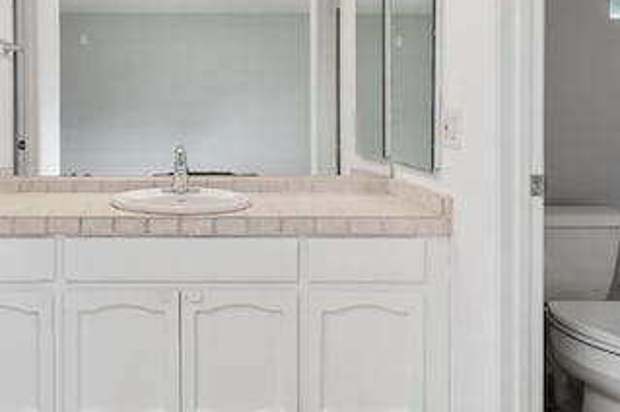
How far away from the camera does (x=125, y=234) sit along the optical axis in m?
2.24

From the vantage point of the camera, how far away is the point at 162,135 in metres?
2.84

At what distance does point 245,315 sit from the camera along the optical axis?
91.1 inches

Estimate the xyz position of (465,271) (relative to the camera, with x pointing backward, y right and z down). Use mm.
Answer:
(-2271, 444, 187)

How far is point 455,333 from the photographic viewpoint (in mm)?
2359

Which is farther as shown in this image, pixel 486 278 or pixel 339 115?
pixel 339 115

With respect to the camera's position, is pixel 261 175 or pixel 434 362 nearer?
pixel 434 362

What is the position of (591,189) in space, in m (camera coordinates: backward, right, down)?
(-2.96, 1.04, -0.07)

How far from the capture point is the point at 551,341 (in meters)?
2.56

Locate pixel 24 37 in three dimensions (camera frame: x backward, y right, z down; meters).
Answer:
(-2.75, -1.11, -0.66)

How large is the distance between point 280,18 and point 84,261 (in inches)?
49.3

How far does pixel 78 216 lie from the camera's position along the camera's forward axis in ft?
7.27

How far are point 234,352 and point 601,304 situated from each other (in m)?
1.23

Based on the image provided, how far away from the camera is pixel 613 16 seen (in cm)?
296

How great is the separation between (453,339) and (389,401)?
10.9 inches

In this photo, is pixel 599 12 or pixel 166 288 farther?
pixel 599 12

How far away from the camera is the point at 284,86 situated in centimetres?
289

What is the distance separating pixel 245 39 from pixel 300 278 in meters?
1.03

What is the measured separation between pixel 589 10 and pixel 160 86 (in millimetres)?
1620

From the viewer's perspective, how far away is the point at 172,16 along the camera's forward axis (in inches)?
110

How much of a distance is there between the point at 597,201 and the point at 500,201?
3.63 feet
